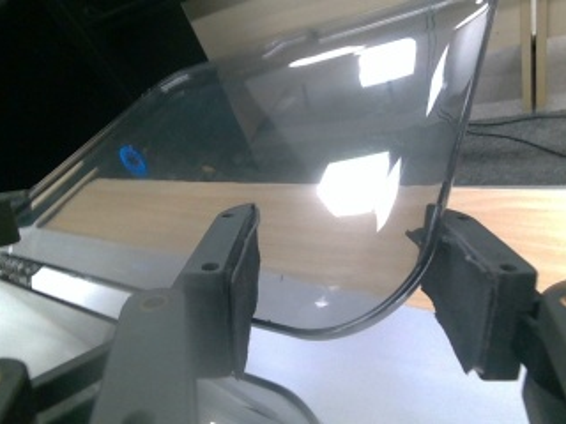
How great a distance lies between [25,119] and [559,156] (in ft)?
4.930

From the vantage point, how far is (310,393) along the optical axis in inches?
6.89

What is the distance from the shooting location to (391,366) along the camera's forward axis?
16.6cm

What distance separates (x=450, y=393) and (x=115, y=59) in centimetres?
138.7

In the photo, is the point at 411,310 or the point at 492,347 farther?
the point at 411,310

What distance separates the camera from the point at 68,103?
3.981 feet

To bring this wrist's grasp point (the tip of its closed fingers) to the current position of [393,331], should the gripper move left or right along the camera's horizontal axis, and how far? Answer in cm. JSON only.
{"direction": "right", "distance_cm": 3.6}

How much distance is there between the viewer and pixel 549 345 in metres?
0.060

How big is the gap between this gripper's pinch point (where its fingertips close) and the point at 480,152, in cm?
123.0

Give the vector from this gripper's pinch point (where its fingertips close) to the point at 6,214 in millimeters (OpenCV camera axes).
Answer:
(-150, -5, 83)

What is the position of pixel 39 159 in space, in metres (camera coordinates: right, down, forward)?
(-0.695, -0.150, 1.141)

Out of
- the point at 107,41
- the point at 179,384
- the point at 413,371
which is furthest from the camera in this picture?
the point at 107,41

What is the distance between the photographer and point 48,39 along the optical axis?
116.7 cm

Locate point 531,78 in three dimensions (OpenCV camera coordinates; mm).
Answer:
(751, -404, 1106)

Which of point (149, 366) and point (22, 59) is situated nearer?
point (149, 366)

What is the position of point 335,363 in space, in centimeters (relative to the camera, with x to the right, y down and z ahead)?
(2.5, 7.1, 18.0)

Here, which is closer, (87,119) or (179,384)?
(179,384)

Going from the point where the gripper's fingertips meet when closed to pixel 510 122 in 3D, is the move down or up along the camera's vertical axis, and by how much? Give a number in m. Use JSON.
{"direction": "up", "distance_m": 0.297}

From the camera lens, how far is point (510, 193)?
23.2 cm

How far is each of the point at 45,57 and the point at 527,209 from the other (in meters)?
1.338

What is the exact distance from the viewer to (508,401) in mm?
137

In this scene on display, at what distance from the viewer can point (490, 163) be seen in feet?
3.662

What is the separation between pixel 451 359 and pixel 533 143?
1187 millimetres

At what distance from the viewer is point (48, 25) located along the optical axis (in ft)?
3.829

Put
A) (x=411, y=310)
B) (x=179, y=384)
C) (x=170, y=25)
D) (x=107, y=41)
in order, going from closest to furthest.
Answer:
(x=179, y=384), (x=411, y=310), (x=170, y=25), (x=107, y=41)

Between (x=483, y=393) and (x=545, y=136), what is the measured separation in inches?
48.00

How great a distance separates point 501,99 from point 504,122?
130 millimetres
